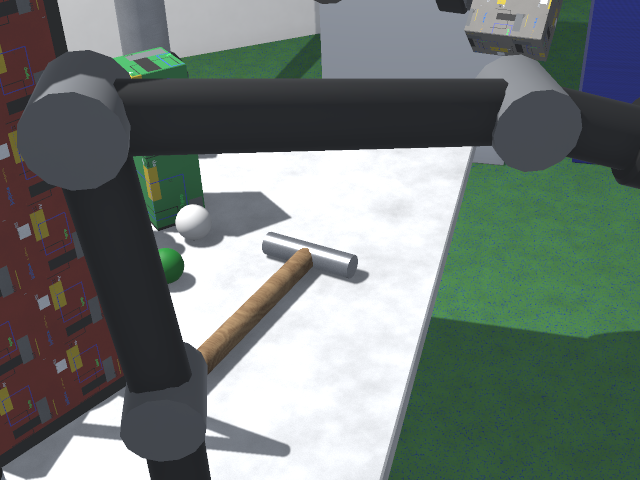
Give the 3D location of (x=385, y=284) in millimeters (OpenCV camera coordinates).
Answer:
(72, 49, 902)

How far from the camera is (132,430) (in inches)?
20.35

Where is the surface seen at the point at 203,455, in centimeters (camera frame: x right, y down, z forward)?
(-8.0, 14.8, 56.6)

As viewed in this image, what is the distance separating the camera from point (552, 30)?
3.354ft

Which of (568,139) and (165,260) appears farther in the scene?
(165,260)

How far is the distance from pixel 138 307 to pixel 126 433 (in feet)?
0.304

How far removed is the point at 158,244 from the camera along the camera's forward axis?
98.8cm

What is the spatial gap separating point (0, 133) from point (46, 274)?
102 mm

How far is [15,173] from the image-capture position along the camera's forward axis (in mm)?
490

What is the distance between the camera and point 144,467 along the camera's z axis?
0.696m

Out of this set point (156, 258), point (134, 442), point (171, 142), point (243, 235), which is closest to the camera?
point (171, 142)

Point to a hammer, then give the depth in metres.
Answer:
(275, 289), 0.864 metres

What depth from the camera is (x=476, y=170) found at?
7.876 ft

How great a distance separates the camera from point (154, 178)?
0.976 metres

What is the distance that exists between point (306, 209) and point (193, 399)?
1.790ft

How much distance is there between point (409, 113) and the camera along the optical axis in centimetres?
47.1

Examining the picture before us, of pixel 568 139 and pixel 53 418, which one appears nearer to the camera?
pixel 568 139

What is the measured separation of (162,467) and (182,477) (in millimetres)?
16
